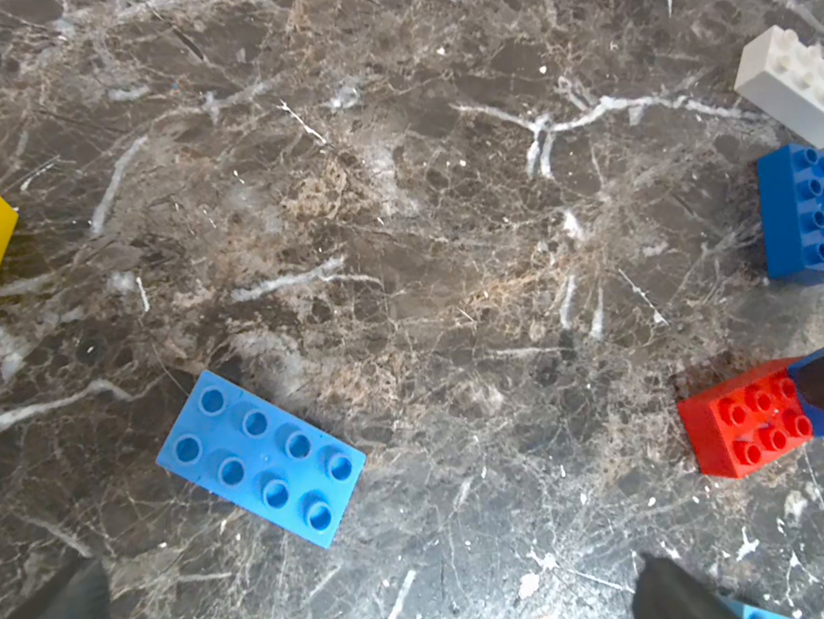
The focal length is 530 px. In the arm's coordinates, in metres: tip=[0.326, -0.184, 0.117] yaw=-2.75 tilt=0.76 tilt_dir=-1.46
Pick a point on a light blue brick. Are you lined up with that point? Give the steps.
Light blue brick: at (261, 458)
Going straight down, the gripper lands at: (305, 521)
Offset right in the picture ≈ -0.015 m
Offset up in the picture ≈ 0.019 m
Picture right, in the arm's axes = (cos(yaw), sin(yaw)) = (cos(-2.75), sin(-2.75)) = (-0.924, -0.382)
Picture up, in the arm's axes = (-sin(yaw), cos(yaw)) = (0.382, -0.924)
Move = offset right * picture right + offset up * picture up = -0.015 * (-0.924, -0.382) + 0.019 * (0.382, -0.924) = (0.021, -0.012) m
Target = tip + move = (0.326, -0.184) + (0.021, -0.012) = (0.347, -0.196) m
Distance to move = sqrt(0.021^2 + (-0.012)^2) = 0.024 m
Lined up (within 0.02 m)? 0.024 >= 0.02, so no
